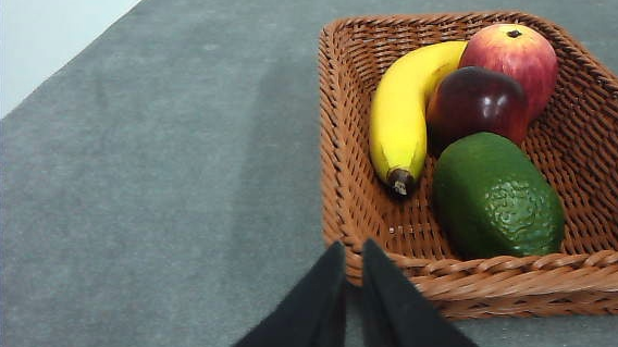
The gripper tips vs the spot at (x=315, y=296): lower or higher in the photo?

higher

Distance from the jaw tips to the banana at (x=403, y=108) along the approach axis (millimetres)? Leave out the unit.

197

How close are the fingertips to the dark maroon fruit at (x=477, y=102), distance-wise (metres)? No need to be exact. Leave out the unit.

0.19

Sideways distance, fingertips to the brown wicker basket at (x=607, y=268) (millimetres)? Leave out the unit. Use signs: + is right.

97

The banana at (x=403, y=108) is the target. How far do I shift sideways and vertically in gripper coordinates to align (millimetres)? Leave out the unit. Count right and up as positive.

30, -23

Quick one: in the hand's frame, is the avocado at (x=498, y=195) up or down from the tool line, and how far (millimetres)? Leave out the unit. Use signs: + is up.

-37

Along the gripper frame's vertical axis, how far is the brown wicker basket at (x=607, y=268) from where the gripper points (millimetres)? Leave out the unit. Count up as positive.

-44

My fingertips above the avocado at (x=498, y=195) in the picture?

no

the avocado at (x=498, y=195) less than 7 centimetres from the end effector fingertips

no

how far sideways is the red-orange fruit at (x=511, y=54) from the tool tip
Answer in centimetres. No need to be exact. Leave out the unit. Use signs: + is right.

11

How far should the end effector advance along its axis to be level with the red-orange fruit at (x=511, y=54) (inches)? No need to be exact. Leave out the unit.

9

